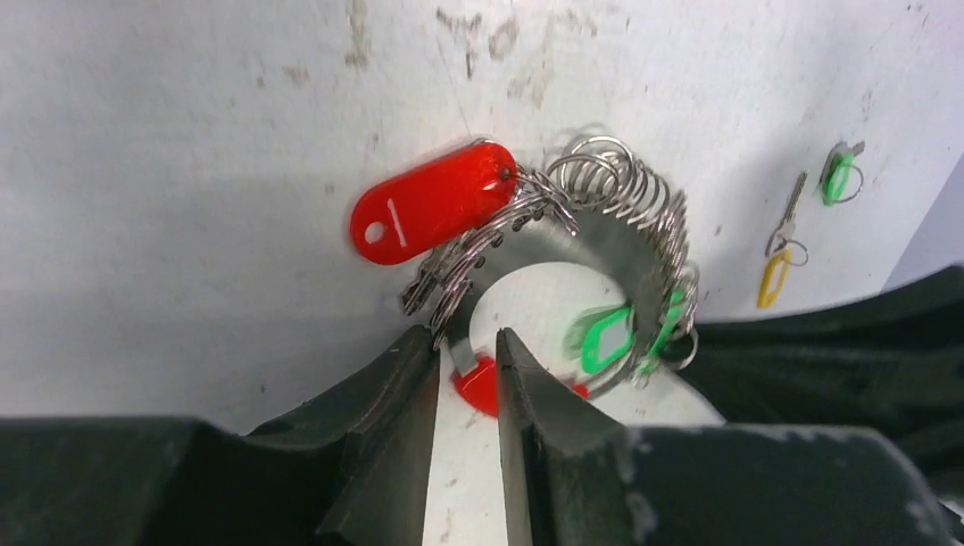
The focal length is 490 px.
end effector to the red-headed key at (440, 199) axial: 0.015 m.
